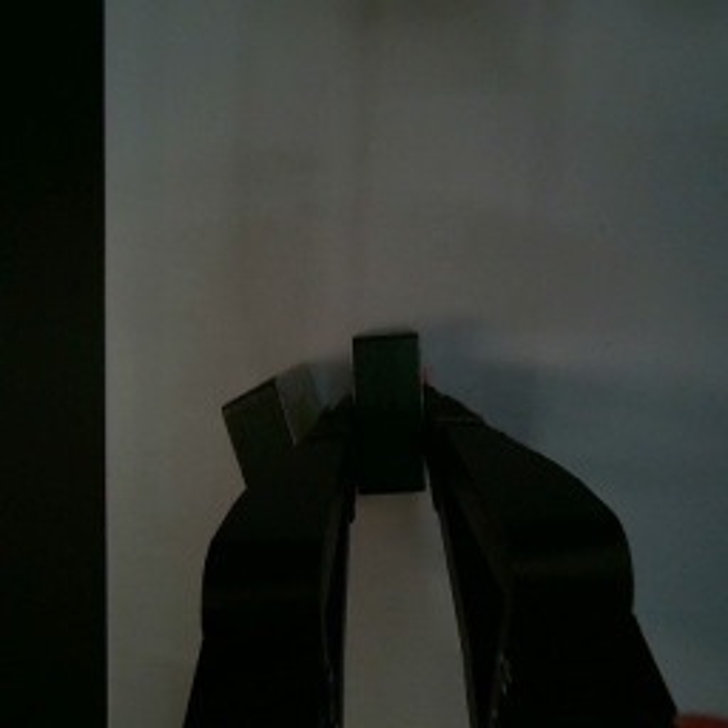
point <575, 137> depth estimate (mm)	149
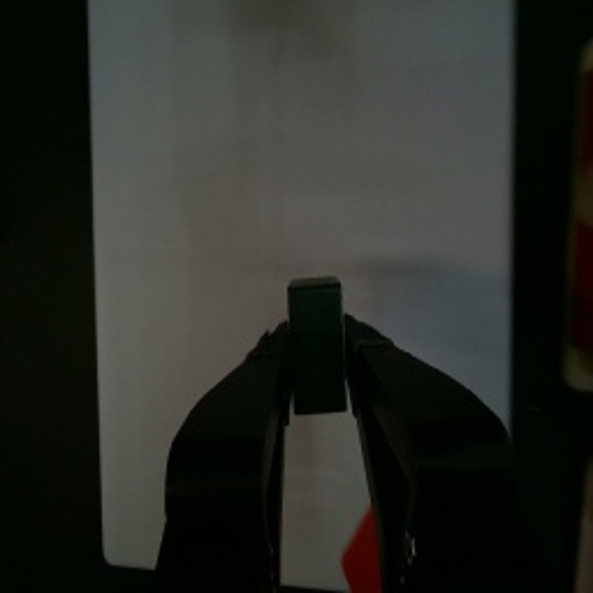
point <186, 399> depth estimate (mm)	242
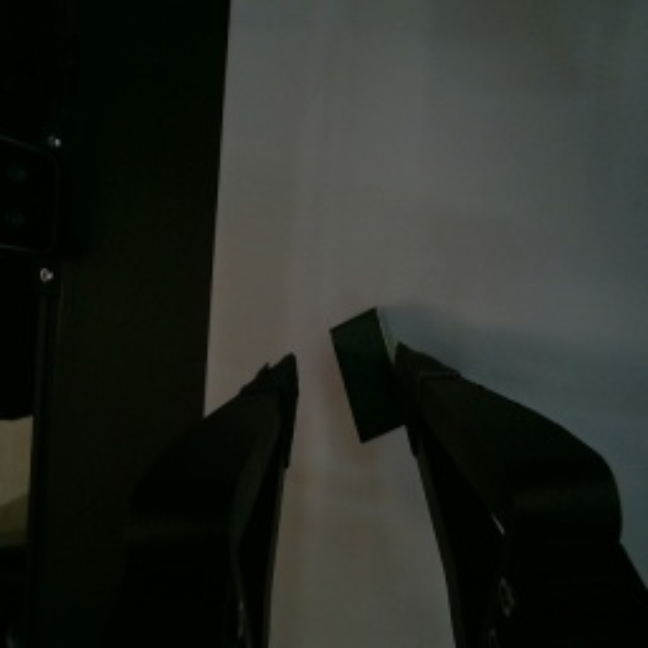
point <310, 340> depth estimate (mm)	191
